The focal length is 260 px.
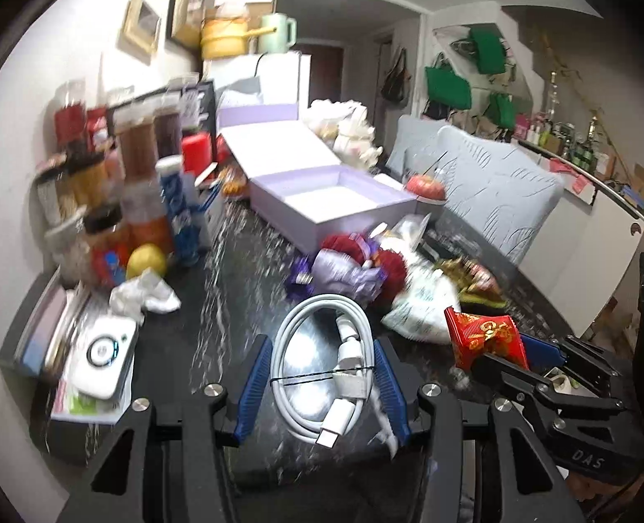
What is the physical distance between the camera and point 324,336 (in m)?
0.24

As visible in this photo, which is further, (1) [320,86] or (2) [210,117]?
(1) [320,86]

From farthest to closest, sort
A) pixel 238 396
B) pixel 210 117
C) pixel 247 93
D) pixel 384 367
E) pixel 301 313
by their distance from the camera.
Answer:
pixel 247 93, pixel 210 117, pixel 301 313, pixel 384 367, pixel 238 396

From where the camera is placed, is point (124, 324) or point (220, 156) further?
point (220, 156)

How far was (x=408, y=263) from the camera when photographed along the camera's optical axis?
0.30 m

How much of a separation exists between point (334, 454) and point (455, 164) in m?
0.77

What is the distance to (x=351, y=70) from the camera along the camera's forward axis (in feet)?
9.92

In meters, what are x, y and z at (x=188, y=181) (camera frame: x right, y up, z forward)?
(-0.172, 0.106, 0.285)

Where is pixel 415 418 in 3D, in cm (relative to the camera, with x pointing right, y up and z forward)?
(3.0, -5.0, 6.6)

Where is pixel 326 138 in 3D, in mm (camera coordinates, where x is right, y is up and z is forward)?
(15, 352, 670)

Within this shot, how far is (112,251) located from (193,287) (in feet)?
0.40

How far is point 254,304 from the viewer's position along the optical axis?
27.1 centimetres

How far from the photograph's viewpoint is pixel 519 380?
93 mm

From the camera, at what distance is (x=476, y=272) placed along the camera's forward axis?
0.26 metres

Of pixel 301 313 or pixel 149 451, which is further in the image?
pixel 301 313

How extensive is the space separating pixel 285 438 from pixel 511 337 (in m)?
0.17

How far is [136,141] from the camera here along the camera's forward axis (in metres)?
0.23

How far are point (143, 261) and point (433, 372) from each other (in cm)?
33.6

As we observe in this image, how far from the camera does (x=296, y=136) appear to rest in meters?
0.57

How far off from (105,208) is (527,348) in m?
0.45

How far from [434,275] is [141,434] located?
0.28 metres

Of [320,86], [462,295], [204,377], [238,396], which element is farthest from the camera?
[320,86]

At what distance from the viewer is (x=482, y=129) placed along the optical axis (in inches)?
75.59
